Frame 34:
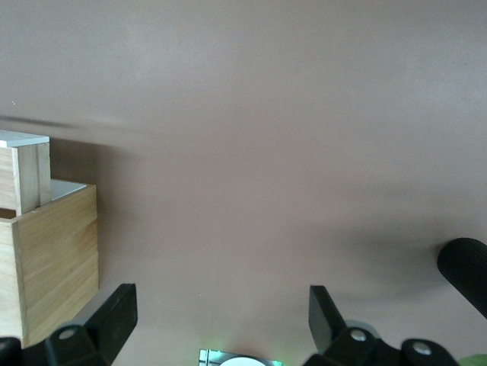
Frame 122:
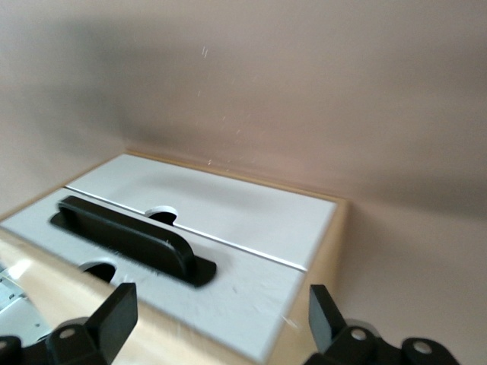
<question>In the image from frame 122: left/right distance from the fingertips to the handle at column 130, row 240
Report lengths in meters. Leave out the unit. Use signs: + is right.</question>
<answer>-0.092</answer>
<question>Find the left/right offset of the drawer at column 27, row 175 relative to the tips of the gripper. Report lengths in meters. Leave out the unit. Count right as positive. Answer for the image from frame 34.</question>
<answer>-0.305</answer>
